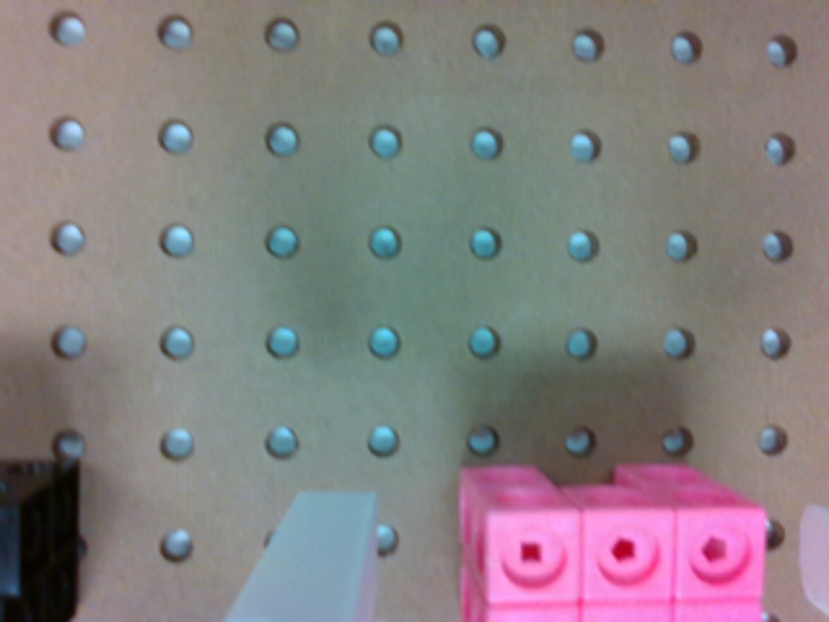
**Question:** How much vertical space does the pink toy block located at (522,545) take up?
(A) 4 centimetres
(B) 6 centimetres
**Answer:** (A)

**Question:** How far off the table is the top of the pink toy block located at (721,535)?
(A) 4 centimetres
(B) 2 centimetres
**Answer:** (A)

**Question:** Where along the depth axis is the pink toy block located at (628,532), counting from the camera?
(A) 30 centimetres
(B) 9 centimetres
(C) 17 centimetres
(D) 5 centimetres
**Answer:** (C)

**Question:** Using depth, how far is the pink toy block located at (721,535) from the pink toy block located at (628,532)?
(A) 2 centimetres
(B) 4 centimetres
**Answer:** (A)

